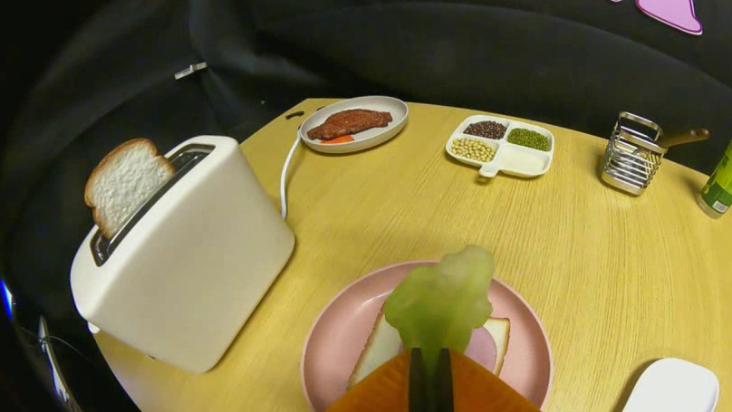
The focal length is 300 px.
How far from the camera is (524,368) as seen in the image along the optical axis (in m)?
0.176

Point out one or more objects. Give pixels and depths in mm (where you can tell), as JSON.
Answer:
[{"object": "leafy greens", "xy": [442, 300], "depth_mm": 155}, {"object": "wire rack", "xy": [633, 153]}, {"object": "table", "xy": [626, 261], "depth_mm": 236}, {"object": "pink plate", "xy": [332, 342], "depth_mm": 225}, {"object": "white toaster", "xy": [187, 256], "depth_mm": 201}]

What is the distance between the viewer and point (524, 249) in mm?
287

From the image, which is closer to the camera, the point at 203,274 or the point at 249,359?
the point at 203,274

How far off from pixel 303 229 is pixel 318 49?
0.574 meters

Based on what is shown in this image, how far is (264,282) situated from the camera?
28.5 centimetres

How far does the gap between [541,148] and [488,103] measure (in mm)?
216

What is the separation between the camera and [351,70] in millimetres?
667

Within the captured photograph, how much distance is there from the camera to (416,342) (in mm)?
144

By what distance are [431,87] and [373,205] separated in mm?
394

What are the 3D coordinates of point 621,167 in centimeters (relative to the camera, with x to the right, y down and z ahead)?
(35.5, -7.7, 30.8)

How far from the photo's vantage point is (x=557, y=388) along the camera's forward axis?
165 mm

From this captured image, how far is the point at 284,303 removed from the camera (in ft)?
0.945

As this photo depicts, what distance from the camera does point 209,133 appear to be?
862mm

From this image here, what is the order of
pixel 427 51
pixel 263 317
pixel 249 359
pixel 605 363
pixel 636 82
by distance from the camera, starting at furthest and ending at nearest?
pixel 427 51 > pixel 636 82 > pixel 263 317 > pixel 249 359 > pixel 605 363

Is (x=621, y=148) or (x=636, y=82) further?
(x=636, y=82)

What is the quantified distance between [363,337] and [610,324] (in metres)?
0.239

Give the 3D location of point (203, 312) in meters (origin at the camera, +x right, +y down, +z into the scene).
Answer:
(-0.151, 0.099, 0.220)
